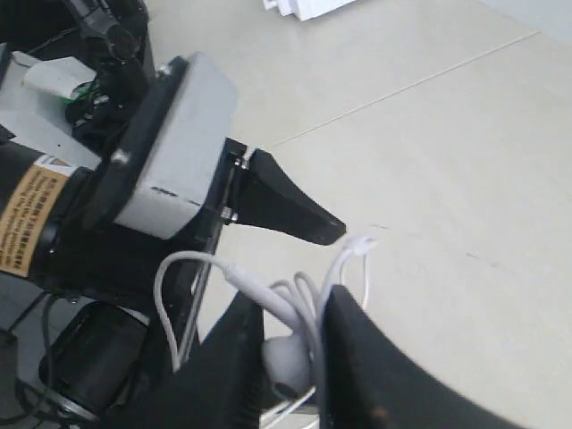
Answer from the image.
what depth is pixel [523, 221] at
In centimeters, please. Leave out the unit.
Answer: 54.9
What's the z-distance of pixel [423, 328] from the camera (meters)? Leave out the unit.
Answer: 0.494
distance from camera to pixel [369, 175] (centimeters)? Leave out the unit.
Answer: 67.9
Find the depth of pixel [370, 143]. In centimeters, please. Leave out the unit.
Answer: 72.8
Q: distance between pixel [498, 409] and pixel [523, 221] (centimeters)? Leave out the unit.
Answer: 23.4
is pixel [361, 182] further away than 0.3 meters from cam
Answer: Yes.
